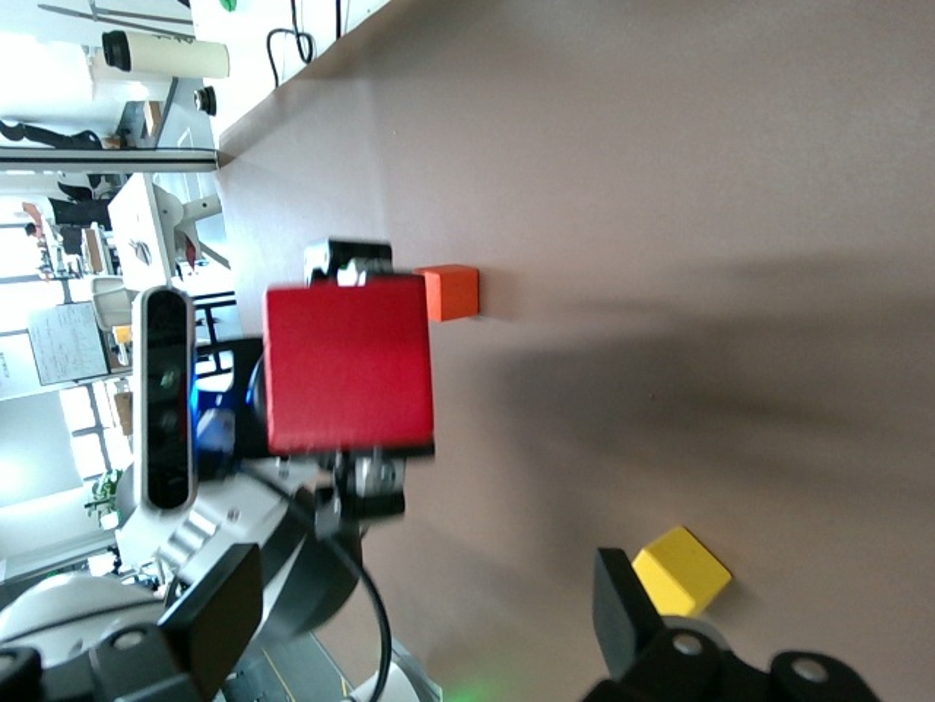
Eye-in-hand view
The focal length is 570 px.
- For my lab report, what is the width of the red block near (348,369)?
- 0.056 m.
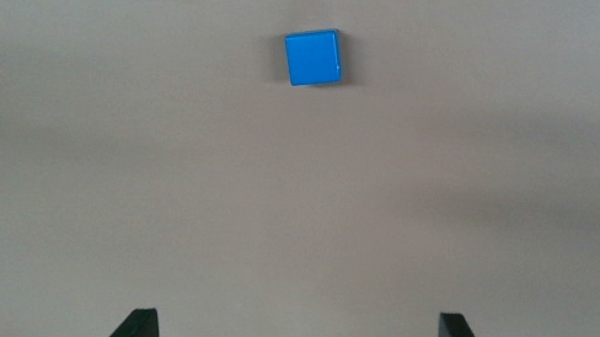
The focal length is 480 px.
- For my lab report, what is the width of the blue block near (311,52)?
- 0.049 m.
